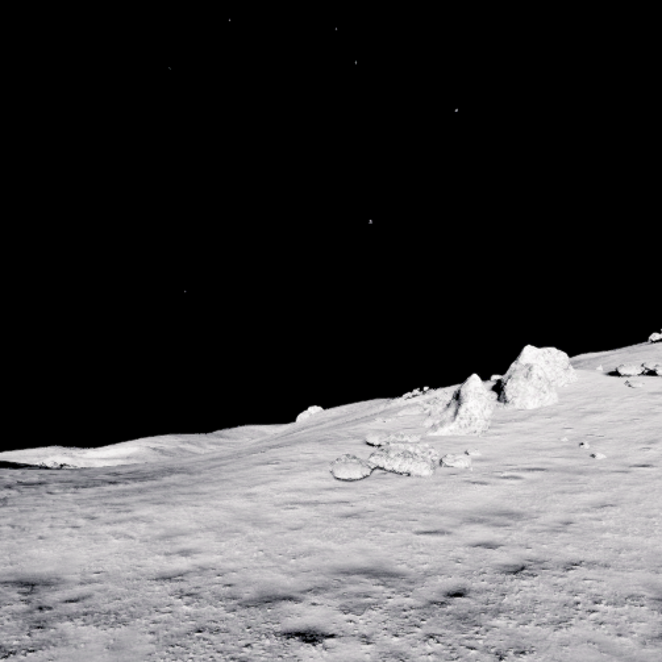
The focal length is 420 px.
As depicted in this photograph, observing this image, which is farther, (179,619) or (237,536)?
(237,536)

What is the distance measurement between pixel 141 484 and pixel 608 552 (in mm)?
15072

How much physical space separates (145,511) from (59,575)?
3664mm

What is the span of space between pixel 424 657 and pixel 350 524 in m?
4.75

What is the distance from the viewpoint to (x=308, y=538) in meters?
8.41

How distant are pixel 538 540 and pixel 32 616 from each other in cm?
851

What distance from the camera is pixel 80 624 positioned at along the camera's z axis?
567cm

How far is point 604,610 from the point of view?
5.18 m

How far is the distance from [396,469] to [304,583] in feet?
21.6

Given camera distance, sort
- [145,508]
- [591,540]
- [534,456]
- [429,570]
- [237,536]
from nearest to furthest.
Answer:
[429,570], [591,540], [237,536], [145,508], [534,456]

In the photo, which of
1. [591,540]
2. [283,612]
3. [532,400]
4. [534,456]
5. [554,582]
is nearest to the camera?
[283,612]

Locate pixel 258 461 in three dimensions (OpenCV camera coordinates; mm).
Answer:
(-2824, 5280, 16458)

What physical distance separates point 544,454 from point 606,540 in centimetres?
667

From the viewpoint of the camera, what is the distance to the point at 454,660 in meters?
4.36

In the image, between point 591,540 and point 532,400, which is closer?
point 591,540

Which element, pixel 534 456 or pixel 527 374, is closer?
pixel 534 456

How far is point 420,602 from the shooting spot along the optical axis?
18.6 ft

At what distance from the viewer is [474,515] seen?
9238mm

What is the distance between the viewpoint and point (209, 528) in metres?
9.47

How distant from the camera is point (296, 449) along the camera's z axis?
57.8 feet

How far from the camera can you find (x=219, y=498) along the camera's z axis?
39.1ft

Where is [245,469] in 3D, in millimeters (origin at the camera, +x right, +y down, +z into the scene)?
(-3161, 5286, 15558)

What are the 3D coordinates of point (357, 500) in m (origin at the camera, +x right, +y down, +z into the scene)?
(0.72, 4.58, 10.80)
